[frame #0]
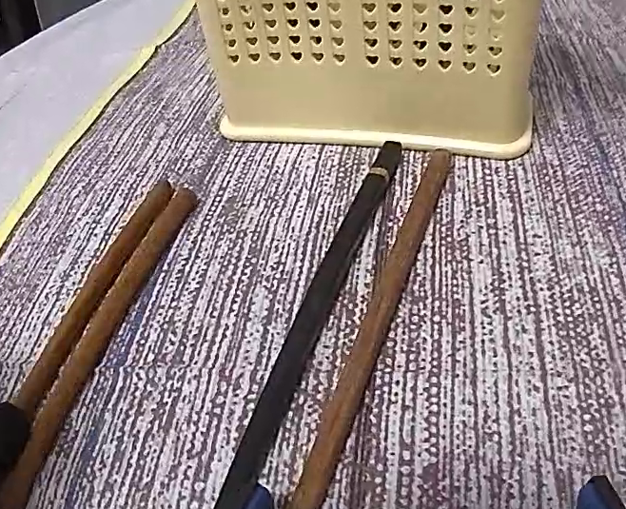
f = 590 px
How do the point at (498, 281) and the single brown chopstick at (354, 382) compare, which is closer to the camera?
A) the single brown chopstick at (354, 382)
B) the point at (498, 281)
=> A) the single brown chopstick at (354, 382)
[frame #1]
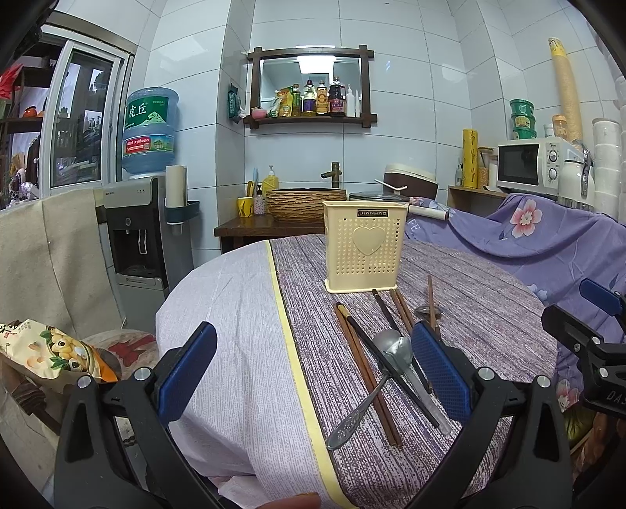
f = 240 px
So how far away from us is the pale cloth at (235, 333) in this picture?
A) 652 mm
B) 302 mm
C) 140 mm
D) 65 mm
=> B) 302 mm
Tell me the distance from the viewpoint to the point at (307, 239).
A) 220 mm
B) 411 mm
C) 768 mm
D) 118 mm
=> C) 768 mm
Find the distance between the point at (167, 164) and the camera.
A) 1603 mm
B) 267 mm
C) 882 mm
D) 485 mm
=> C) 882 mm
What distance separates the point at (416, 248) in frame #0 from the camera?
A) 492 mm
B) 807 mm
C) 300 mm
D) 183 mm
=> D) 183 mm
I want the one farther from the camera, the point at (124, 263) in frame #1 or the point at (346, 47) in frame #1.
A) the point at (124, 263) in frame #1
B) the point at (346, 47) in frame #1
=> B) the point at (346, 47) in frame #1
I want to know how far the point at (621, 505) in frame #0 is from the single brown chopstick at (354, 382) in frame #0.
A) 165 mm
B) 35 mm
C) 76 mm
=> C) 76 mm
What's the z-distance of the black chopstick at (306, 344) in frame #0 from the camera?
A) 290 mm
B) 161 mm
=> B) 161 mm
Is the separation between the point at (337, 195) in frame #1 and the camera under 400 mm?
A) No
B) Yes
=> A) No
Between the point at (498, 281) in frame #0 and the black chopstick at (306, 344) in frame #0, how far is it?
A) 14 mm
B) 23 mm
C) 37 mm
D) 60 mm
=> D) 60 mm
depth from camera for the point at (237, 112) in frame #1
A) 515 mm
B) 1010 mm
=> B) 1010 mm
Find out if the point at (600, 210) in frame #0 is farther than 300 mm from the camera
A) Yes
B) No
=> B) No
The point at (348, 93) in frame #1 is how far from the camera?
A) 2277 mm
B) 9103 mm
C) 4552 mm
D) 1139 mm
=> D) 1139 mm
